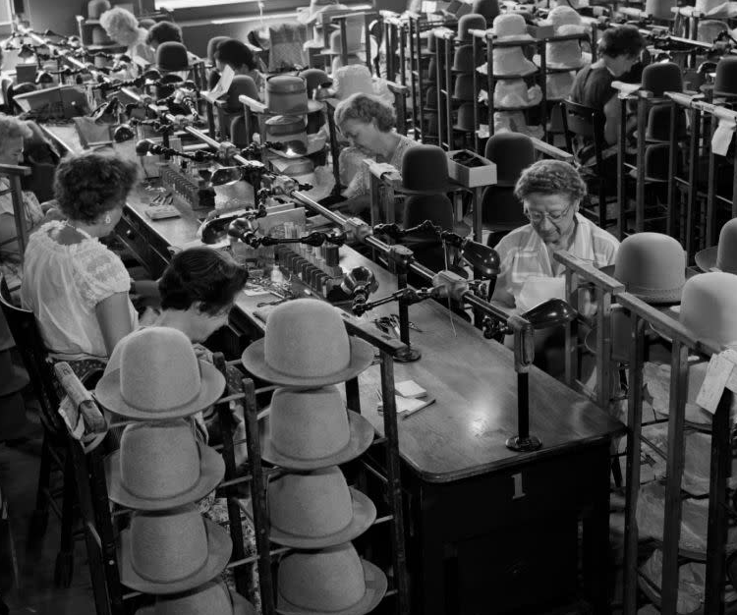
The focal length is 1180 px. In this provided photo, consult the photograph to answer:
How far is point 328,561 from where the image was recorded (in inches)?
126

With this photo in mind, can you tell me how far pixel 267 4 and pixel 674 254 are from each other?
37.9 ft

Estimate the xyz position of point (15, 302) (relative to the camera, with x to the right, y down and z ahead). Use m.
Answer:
(-1.32, -0.02, 4.40)

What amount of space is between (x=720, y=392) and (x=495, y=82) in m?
6.59

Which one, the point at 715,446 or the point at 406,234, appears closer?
the point at 715,446

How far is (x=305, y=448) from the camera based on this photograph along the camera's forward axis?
3.07 m

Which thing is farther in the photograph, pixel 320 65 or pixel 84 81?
pixel 320 65

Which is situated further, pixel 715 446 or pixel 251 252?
pixel 251 252

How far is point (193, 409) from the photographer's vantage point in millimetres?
2875

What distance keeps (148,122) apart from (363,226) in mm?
3023

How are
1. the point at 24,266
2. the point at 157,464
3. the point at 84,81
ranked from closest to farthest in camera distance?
1. the point at 157,464
2. the point at 24,266
3. the point at 84,81

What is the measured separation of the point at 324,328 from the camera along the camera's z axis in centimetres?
303

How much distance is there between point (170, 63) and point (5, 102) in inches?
53.5

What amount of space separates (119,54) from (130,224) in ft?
12.7

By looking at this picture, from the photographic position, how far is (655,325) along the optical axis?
10.5 ft

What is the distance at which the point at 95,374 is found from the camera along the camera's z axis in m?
4.00

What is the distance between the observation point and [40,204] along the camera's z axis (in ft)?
22.4

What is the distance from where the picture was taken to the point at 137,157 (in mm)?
6904

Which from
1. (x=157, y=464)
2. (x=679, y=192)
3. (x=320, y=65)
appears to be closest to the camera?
(x=157, y=464)

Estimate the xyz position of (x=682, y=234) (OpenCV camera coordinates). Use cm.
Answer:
(198, -46, 740)

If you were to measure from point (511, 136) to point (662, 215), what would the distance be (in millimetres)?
2096

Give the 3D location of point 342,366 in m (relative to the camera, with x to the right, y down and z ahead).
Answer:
(-0.07, 0.15, 3.06)

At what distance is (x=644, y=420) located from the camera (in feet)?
12.5
